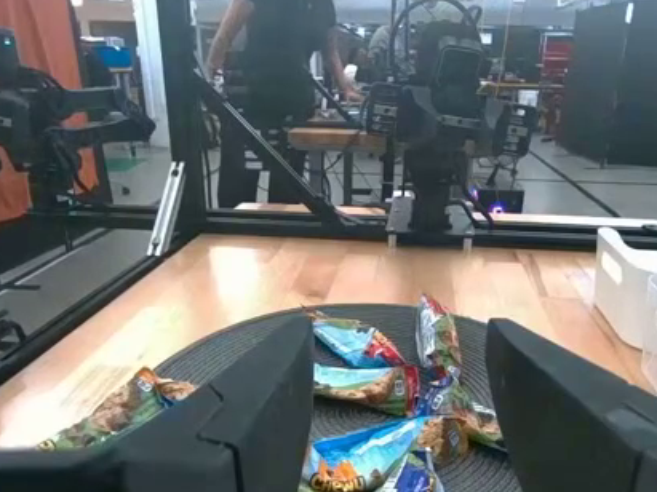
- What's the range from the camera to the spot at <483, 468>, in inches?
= 12.8
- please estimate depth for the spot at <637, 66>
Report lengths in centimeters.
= 478.9
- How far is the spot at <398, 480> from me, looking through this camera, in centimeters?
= 28.8
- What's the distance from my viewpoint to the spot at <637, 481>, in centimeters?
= 5.7
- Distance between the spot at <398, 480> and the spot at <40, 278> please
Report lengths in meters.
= 2.904
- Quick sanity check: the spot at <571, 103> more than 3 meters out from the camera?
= yes
